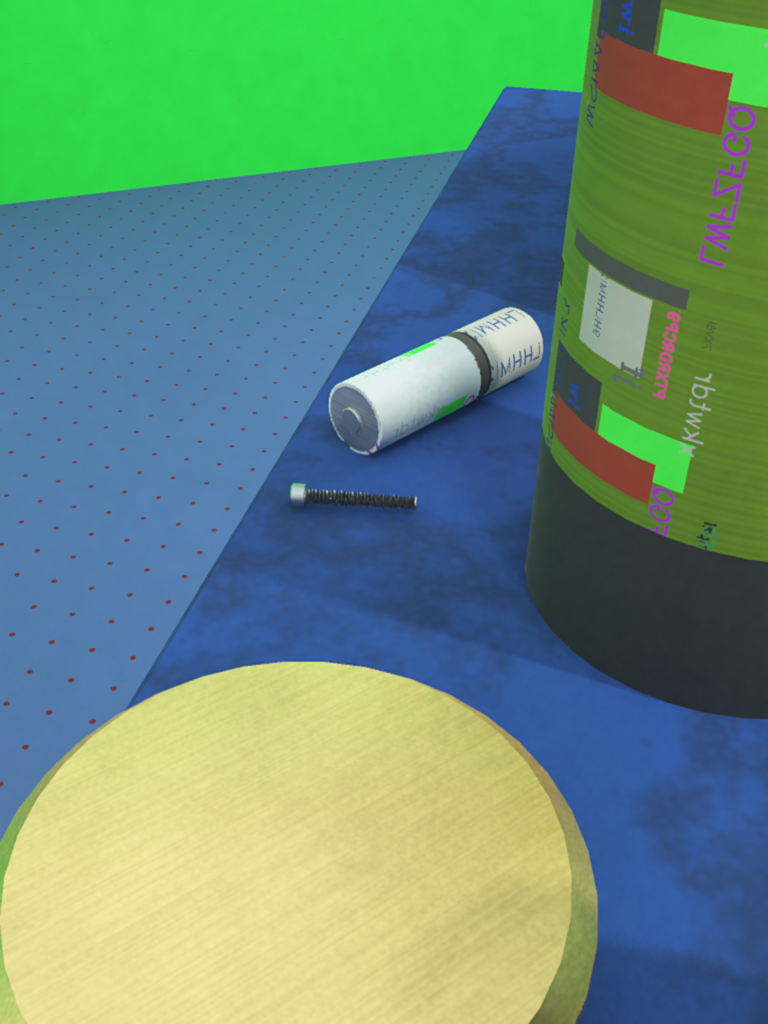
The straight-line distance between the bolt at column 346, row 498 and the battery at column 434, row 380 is 1.9 inches.
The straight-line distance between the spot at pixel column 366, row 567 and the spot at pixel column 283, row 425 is 60.1 inches.
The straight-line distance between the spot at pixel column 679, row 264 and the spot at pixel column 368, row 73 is 110.6 inches.
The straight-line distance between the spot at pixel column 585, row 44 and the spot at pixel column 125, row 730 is 124.2 inches.
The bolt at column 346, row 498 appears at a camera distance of 10.7 inches.
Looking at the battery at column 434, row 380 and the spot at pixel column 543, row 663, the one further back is the battery at column 434, row 380.
